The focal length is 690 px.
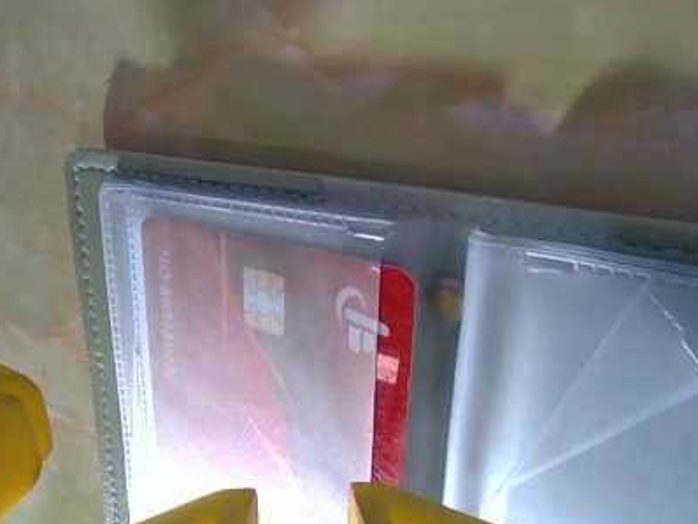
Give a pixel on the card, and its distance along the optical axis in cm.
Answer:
(253,358), 12.4 cm

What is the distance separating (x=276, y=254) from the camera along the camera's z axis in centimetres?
11.6

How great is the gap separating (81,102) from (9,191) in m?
0.036

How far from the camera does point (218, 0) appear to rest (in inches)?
4.42

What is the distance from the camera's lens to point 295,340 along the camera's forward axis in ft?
0.387

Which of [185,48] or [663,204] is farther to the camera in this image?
[185,48]

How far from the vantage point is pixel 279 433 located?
0.413 ft

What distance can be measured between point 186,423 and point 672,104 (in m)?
0.105

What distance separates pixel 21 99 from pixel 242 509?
0.108 meters

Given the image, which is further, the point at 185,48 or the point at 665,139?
the point at 185,48

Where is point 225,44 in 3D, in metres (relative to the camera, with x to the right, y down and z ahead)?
(-0.021, -0.037, 0.114)

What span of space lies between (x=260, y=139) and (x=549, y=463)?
0.223 feet

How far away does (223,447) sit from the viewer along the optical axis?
135mm

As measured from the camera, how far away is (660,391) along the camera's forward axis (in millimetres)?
88

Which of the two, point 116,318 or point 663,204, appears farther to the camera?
point 116,318

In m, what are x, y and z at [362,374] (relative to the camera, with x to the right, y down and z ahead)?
(0.002, 0.018, 0.113)

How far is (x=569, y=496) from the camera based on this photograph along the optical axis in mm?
100

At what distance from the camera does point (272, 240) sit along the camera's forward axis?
0.115 metres
